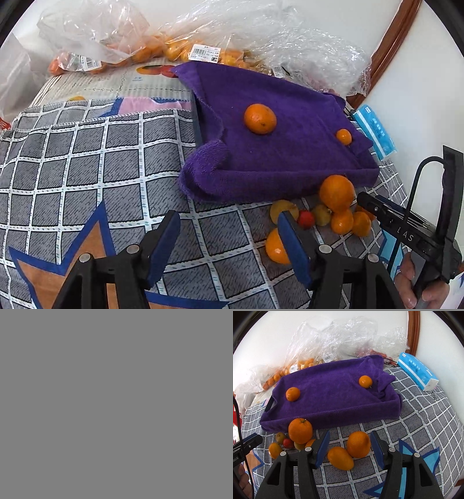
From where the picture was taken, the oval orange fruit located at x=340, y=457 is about eleven centimetres away.
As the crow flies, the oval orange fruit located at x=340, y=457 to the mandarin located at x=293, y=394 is nineteen centimetres.
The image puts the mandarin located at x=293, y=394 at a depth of nineteen centimetres.
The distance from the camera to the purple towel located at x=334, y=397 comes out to twenty centimetres.
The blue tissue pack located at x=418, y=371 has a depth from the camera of twenty centimetres.
